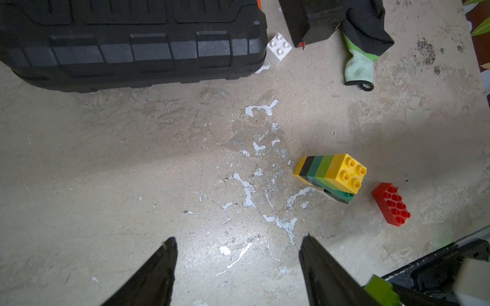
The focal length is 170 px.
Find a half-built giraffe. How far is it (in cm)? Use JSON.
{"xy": [331, 174], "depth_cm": 19.7}
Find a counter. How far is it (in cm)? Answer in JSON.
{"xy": [159, 172], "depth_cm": 24.0}
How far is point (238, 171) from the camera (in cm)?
26.4
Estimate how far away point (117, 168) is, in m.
0.23
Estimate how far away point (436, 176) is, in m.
0.35
